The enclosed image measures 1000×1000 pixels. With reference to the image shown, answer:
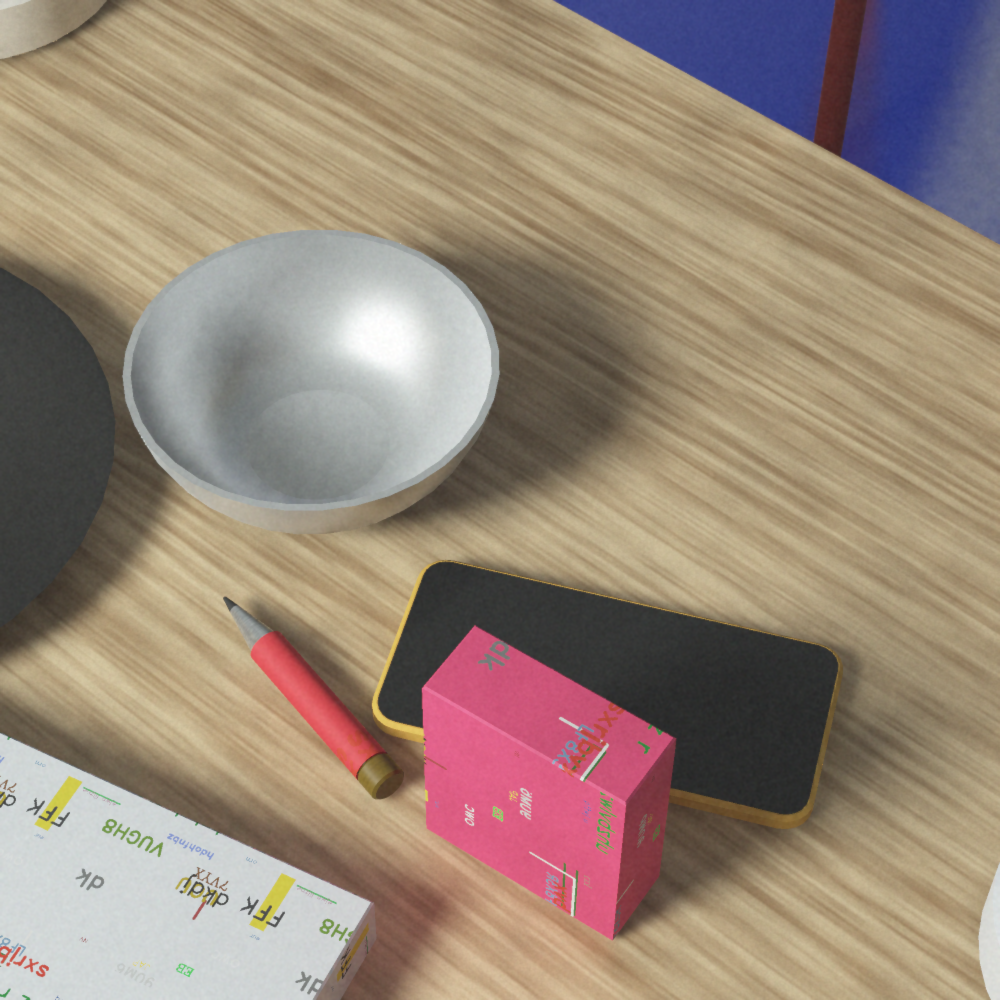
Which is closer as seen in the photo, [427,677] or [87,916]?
[87,916]

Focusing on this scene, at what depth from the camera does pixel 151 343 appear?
2.954 ft

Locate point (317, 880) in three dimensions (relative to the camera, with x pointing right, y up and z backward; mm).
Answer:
(-60, -126, -774)

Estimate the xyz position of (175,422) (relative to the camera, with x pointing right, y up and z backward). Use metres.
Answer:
(-0.125, 0.030, -0.904)

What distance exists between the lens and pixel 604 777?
0.726m

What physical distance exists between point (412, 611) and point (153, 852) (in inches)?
5.55

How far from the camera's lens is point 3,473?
90.6 cm

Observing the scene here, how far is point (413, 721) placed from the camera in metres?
0.834

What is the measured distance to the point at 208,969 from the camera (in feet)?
2.471

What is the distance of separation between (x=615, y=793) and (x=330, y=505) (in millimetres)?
176

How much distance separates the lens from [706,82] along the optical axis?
2318 mm

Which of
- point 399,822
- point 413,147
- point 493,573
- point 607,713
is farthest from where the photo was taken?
point 413,147

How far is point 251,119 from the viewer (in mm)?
1040

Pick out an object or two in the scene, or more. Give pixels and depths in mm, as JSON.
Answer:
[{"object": "marker", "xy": [319, 706], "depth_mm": 831}, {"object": "bowl", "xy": [311, 379], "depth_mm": 939}]

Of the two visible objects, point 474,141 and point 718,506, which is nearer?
point 718,506

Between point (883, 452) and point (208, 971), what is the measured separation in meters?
0.344

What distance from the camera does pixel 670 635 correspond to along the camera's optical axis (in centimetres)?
85.9

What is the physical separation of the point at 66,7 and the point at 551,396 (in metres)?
0.306
